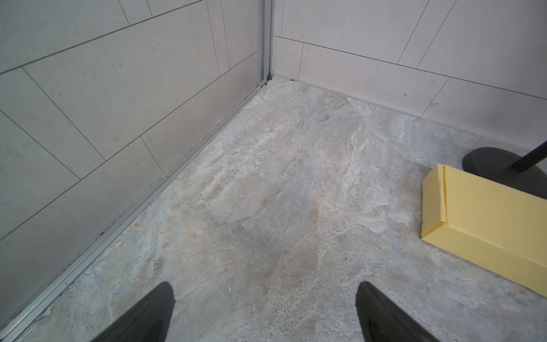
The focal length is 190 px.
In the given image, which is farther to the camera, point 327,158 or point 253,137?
point 253,137

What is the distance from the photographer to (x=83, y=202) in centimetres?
27.5

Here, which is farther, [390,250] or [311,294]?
[390,250]

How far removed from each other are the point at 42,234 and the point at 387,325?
377mm

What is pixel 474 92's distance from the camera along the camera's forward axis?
1.235ft

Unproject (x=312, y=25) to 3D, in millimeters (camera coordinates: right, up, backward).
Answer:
(110, 335, -438)

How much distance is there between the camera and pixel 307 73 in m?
0.509

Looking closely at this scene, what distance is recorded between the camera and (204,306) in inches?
8.55

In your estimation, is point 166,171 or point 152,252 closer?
point 152,252

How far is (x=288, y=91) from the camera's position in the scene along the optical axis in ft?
1.560

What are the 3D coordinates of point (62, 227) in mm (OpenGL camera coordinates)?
(-278, -58, -263)

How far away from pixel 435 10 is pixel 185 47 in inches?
17.45

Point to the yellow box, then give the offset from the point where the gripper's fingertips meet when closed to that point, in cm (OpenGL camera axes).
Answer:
[488, 225], offset (27.1, 0.2, -13.6)

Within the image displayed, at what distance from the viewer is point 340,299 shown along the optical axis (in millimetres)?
222

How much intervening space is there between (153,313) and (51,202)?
0.284 meters

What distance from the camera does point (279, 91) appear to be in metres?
0.473

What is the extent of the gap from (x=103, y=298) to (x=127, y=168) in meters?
0.179

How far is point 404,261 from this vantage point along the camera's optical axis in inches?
9.77
